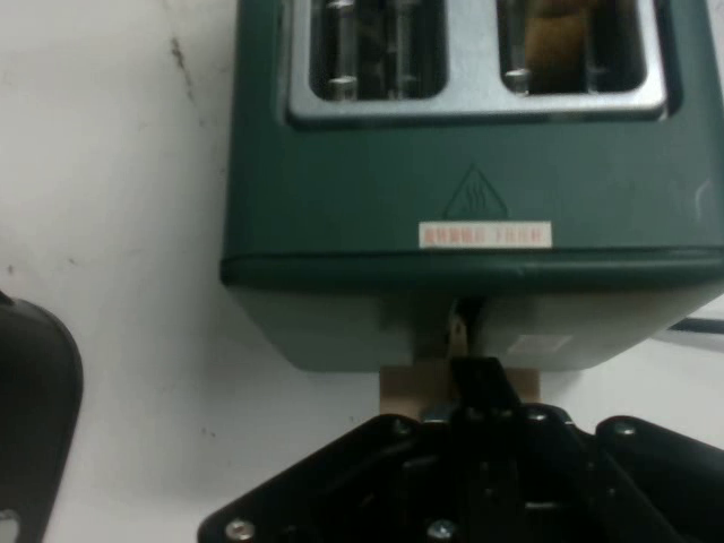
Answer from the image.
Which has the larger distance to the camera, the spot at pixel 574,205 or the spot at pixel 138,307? The spot at pixel 138,307, by depth.
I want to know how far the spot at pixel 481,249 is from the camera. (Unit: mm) I'd say 160 mm.
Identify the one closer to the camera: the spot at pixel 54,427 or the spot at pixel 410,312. the spot at pixel 410,312
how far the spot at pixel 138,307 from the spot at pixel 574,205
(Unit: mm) About 227 mm.
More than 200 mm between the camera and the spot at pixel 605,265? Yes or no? No
